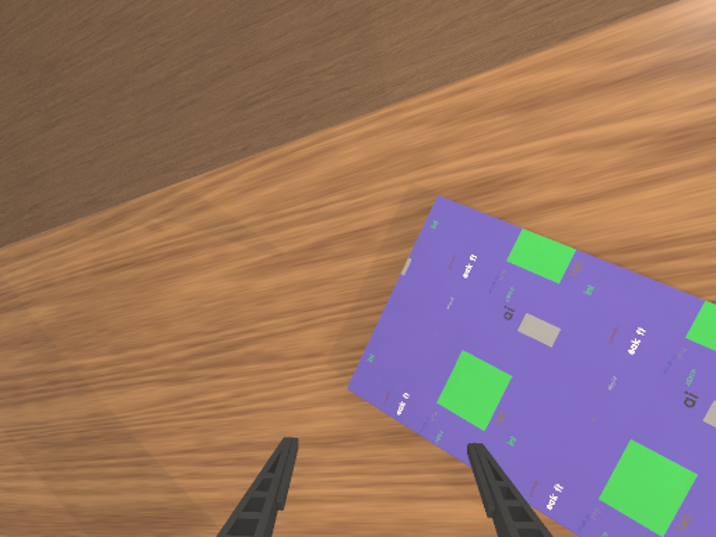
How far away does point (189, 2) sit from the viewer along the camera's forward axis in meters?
1.478

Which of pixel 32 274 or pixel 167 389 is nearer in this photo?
pixel 167 389

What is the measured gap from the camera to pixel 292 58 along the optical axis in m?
1.298

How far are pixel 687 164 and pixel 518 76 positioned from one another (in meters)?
0.114

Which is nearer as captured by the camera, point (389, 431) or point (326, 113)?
point (389, 431)

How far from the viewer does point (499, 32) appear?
3.520 ft

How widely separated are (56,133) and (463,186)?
6.265 feet

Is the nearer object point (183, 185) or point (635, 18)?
point (635, 18)

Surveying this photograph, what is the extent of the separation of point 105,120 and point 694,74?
1.782 metres

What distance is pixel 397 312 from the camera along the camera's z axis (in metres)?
0.288

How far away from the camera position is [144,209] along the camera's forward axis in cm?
40.7

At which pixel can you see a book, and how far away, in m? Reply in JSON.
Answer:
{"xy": [553, 375], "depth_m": 0.250}

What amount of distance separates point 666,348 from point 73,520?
49.9 centimetres

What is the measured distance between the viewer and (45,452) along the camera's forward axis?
427 mm

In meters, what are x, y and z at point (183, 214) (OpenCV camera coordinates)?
(-0.155, -0.048, 0.388)

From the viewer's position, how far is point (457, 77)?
1103mm

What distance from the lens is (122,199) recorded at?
59.62 inches

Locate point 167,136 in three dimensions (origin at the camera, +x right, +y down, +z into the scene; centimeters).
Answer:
(-63.8, -44.2, 146.1)
